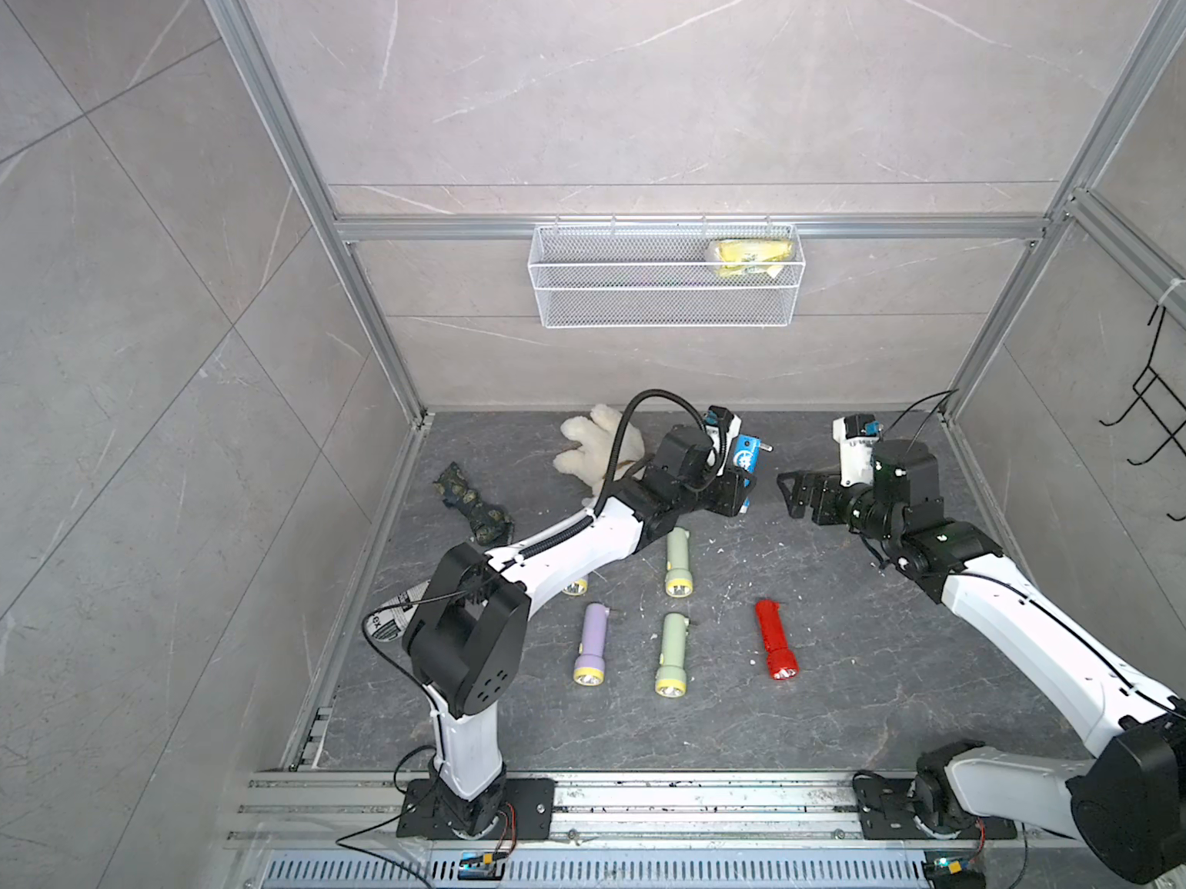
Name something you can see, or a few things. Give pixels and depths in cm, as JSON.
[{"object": "red flashlight", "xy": [782, 660], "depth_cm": 85.0}]
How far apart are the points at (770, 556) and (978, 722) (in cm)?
38.8
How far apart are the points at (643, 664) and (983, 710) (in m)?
0.515
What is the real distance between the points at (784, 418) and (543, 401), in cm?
53.6
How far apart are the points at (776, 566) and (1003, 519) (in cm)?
49.7
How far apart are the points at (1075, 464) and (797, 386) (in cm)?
51.4
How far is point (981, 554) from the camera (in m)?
0.562
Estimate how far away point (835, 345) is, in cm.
115.0
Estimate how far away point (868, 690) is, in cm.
85.7
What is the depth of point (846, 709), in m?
0.839
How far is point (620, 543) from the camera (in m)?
0.629
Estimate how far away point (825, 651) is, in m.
0.896
